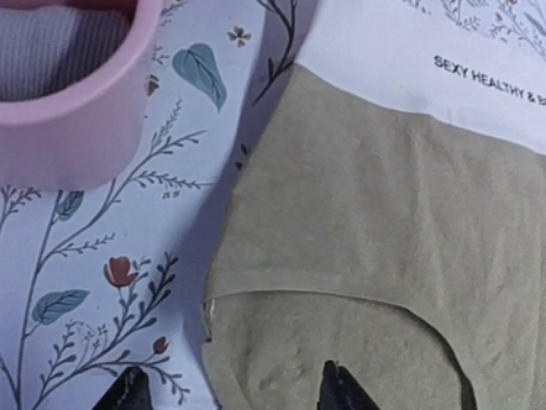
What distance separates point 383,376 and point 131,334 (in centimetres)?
9.9

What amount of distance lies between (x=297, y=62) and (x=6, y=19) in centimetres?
12.3

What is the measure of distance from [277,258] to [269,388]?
0.162ft

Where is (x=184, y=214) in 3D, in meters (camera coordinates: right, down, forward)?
(-0.033, 0.004, 0.156)

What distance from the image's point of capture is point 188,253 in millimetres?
153

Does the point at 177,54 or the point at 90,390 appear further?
the point at 177,54

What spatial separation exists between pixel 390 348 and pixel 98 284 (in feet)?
0.381

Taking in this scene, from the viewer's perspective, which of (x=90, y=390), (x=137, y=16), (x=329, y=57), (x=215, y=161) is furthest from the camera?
(x=329, y=57)

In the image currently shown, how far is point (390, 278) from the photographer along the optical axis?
168 millimetres

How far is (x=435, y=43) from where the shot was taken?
20.8cm

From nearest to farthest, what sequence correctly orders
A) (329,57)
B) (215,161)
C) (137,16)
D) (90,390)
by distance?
(137,16), (90,390), (215,161), (329,57)

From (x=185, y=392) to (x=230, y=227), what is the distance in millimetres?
64

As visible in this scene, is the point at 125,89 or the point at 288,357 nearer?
the point at 125,89

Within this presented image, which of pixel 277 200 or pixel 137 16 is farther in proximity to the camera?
pixel 277 200

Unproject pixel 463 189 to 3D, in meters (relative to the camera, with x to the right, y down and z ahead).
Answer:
(0.091, -0.006, 0.188)

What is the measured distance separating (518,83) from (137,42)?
0.229 metres

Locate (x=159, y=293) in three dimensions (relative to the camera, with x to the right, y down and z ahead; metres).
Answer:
(-0.040, 0.032, 0.146)

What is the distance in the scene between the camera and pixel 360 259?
16.7 centimetres

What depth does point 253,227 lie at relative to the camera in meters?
0.160

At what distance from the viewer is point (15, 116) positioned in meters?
0.068

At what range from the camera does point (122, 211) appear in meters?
0.150

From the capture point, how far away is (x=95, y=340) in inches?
5.38

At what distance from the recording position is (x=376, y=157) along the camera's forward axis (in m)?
0.181
